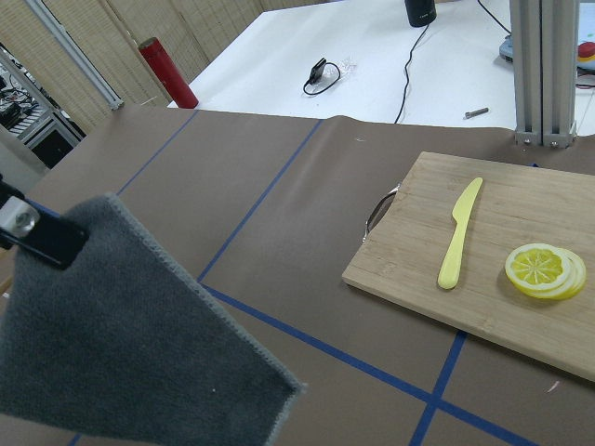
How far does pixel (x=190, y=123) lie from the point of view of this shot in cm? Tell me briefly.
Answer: 106.6 cm.
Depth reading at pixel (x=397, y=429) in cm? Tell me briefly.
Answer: 42.9 cm, roughly.
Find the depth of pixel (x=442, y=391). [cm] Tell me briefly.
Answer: Depth: 43.5 cm.
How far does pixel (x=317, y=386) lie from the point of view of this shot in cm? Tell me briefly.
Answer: About 49.2 cm.
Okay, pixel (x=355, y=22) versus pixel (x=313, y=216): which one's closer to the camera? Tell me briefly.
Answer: pixel (x=313, y=216)
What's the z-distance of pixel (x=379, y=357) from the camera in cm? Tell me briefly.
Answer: 48.4 cm.
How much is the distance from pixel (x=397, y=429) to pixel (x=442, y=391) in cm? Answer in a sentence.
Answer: The distance is about 6.0 cm.
